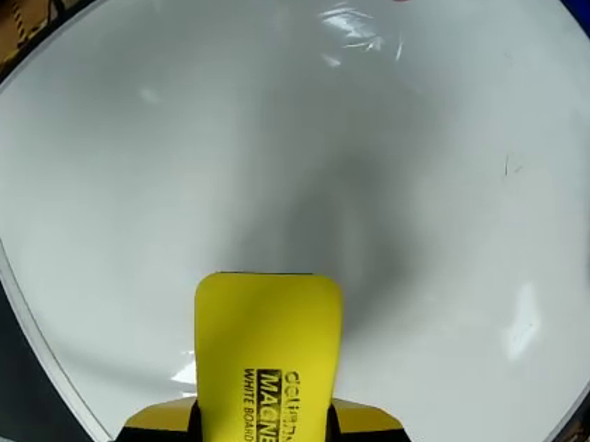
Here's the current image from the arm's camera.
Operator: Give the 3D distance separating the yellow eraser at x=264, y=392 and the spot at pixel x=403, y=376.
Robot: 0.109 metres
Operator: Give the 3D distance separating the spot at pixel x=211, y=192 and the spot at pixel x=69, y=438.
Robot: 0.205 metres
Operator: Give the 3D distance separating the spot at pixel x=432, y=138 and the spot at pixel x=503, y=276.
Robot: 0.101 metres
Operator: Give the 3D distance separating the spot at pixel x=272, y=406 and the spot at pixel x=55, y=407.
Robot: 0.180 metres
